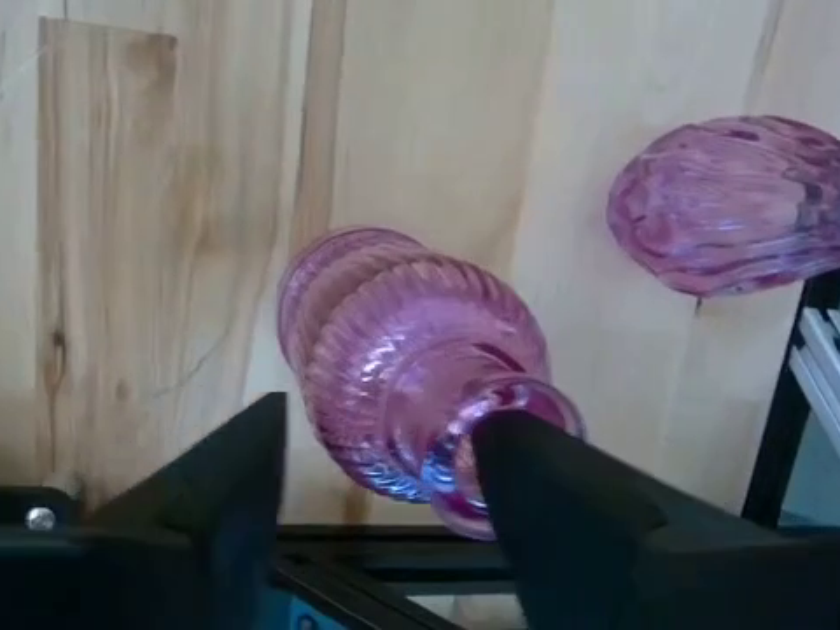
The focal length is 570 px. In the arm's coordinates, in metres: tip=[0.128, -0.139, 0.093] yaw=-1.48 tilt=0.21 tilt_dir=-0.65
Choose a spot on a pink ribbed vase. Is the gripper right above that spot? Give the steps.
Pink ribbed vase: at (412, 366)
Spot straight below the gripper: (388, 418)
Offset right in the image ~ 0.004 m
Offset up in the image ~ 0.011 m
Image right, in the arm's axes = (cos(yaw), sin(yaw)) = (cos(-1.48), sin(-1.48)) = (0.091, -0.996)
Image up, in the arm's axes = (-sin(yaw), cos(yaw)) = (0.996, 0.091)
Move = offset right * image right + offset up * image up = 0.004 * (0.091, -0.996) + 0.011 * (0.996, 0.091) = (0.011, -0.003) m
Goal = tip + move = (0.128, -0.139) + (0.011, -0.003) = (0.139, -0.142) m
Length of the move = sqrt(0.011**2 + (-0.003)**2) = 0.011 m
Lined up (within 0.02 m)? 0.011 < 0.02, so yes
